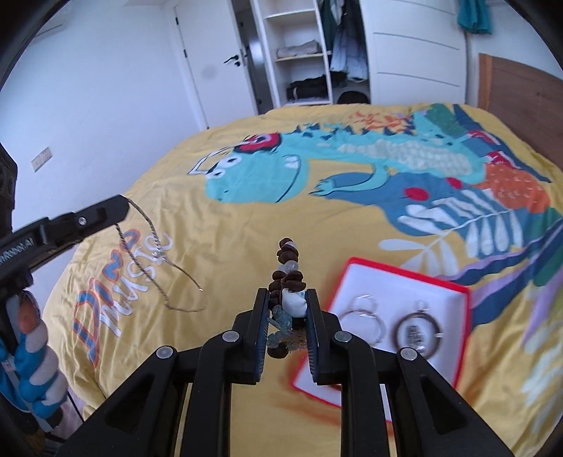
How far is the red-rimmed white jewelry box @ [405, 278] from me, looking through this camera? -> Around 28.4 cm.
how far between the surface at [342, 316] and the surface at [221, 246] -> Just about 27.4 cm.
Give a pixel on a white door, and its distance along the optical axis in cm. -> [218, 67], 143.5 cm
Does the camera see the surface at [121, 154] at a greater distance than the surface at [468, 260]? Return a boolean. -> True
